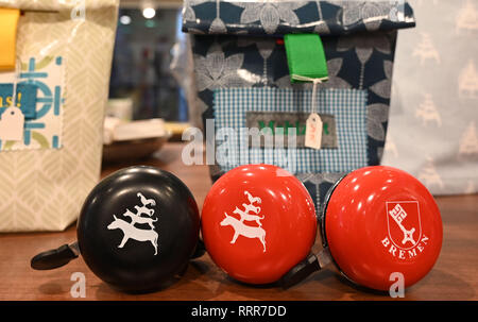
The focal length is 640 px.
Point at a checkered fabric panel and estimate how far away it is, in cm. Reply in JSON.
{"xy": [291, 103], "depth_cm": 41.6}
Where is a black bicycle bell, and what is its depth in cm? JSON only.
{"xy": [133, 230], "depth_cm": 30.5}
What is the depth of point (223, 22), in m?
0.403
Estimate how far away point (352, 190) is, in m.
0.312
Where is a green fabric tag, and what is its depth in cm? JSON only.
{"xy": [306, 57], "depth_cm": 39.6}
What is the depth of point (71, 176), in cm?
40.9
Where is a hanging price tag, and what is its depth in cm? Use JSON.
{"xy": [313, 132], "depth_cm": 40.2}
